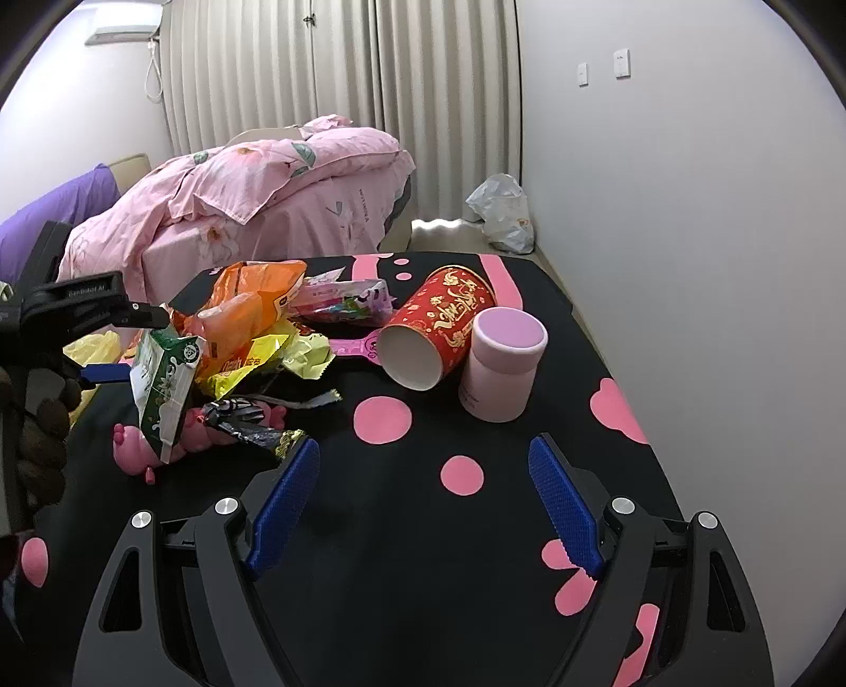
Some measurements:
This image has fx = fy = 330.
Operator: I need the 3D location of the red cup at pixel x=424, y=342 in the camera's coordinate frame (x forward, y left, z up). What is it in metres?
Robot: (0.201, 0.000, 0.008)
